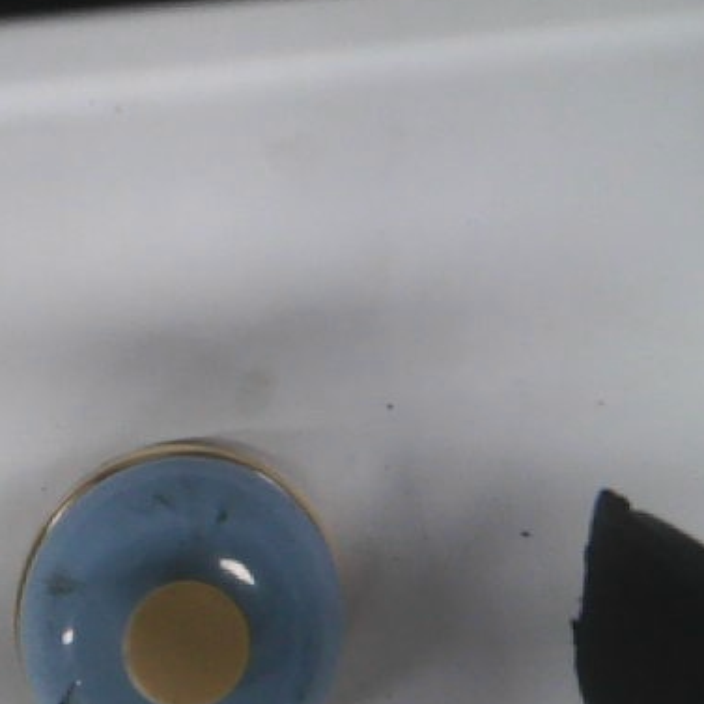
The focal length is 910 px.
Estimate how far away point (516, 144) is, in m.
0.210
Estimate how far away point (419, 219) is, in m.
0.205
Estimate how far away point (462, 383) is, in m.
0.202
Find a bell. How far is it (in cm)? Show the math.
Position in the image: (182, 645)
Edge pixels: (23, 652), (337, 582)
Apparent span = sqrt((337 - 23)^2 + (652 - 582)^2) = 322 px
Real span: about 5.5 cm
Distance = focal length * real span / apparent span = 910 * 5.5 / 322 = 15.5 cm
